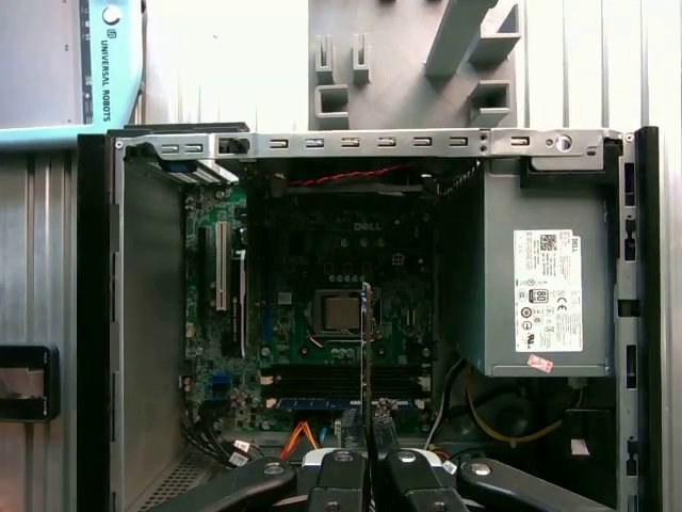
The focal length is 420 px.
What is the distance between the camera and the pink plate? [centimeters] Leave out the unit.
Not visible.
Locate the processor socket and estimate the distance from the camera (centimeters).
(342, 312), 40.7 cm
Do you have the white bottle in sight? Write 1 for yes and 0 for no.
0
